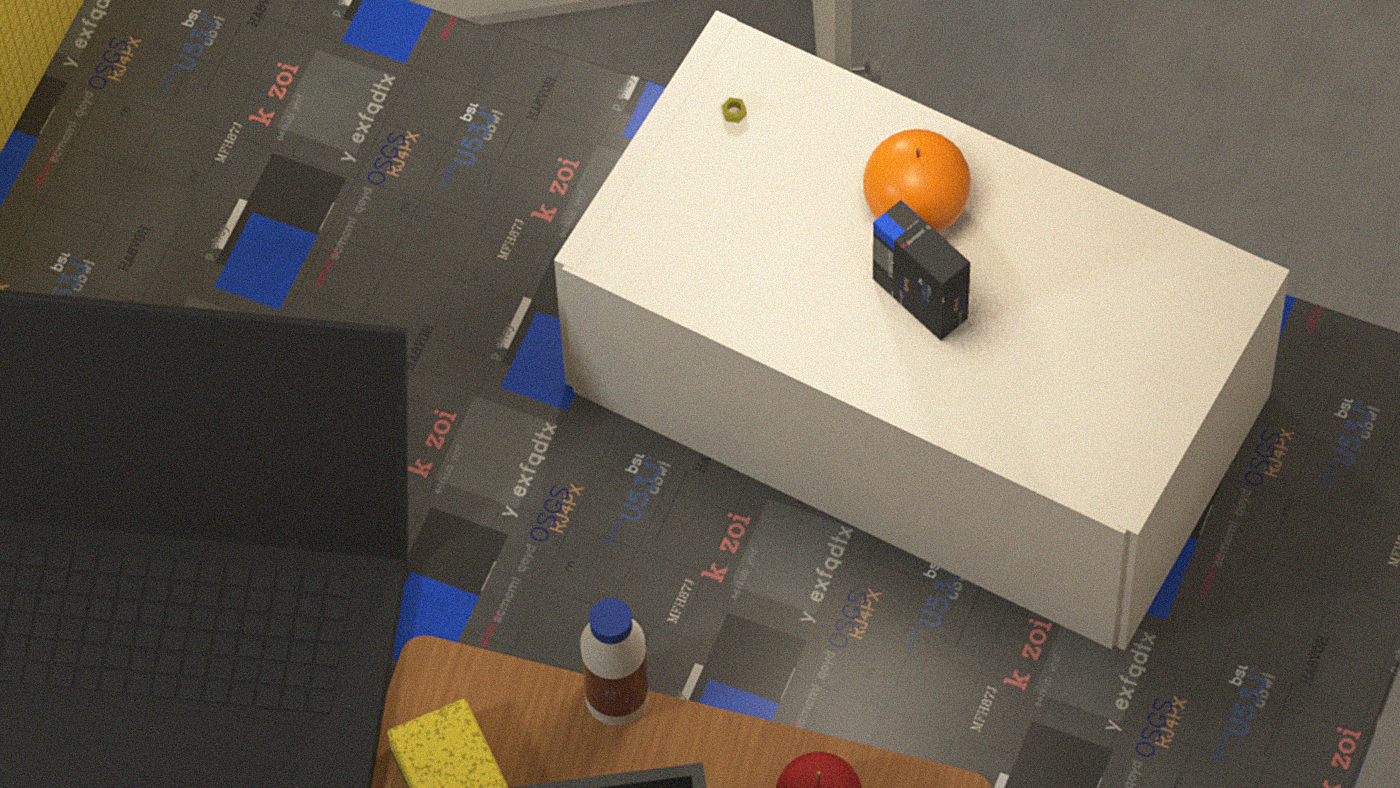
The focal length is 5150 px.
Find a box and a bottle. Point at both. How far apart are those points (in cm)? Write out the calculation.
Box: pixel (921, 270), depth ≈ 361.5 cm
Bottle: pixel (614, 664), depth ≈ 364.8 cm
Difference across the image ≈ 35.2 cm
Depth difference = 364.8 - 361.5 = 3.3 cm
Distance = √(difference across the image² + depth difference²) = √(35.2² + 3.3²) = 35.4 cm
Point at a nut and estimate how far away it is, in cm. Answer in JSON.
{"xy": [732, 104], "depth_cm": 376.6}
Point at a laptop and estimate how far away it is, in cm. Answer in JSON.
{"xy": [197, 544], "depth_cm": 379.7}
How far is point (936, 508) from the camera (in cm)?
371.5
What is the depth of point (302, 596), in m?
3.774
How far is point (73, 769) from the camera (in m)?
3.712
